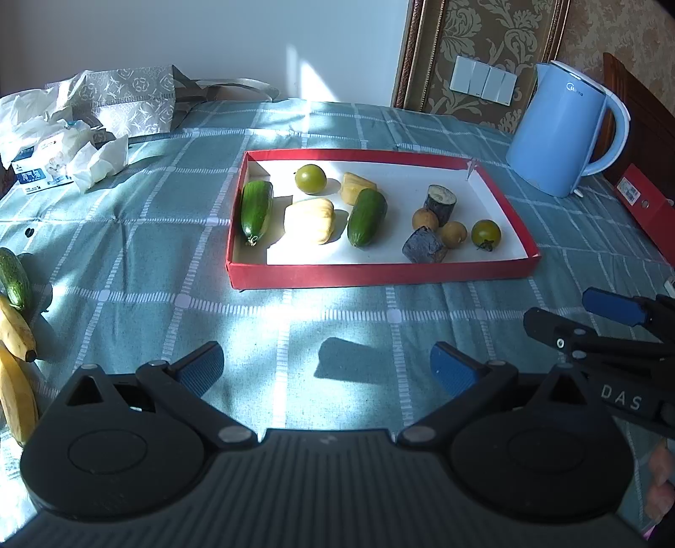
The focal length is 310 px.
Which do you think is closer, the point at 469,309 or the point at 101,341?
the point at 101,341

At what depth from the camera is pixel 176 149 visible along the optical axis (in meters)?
0.413

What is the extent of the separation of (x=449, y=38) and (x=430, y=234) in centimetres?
55.6

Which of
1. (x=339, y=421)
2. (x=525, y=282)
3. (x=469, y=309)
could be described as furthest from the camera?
(x=525, y=282)

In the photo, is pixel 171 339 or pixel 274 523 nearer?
pixel 274 523

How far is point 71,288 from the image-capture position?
0.788ft

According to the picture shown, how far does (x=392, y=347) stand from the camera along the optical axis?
0.800 ft

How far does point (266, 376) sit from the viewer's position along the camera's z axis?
0.218 meters

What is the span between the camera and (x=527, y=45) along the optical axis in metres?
0.498

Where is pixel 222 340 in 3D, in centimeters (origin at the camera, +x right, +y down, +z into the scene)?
(-8.2, 5.7, 23.1)

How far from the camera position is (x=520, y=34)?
48.0cm

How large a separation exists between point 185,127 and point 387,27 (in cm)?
49.9

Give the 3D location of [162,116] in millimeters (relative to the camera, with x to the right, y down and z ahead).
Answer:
(-268, -245, 418)

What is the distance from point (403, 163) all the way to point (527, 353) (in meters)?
0.281

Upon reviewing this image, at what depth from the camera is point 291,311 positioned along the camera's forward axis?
257 millimetres

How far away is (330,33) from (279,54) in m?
0.133

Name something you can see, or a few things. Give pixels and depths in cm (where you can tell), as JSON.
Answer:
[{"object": "small cucumber", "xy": [14, 281]}, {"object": "checked tablecloth", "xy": [338, 312], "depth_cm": 26.2}, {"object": "red tray", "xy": [380, 275], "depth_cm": 26.7}]

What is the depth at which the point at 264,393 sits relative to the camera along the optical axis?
209mm
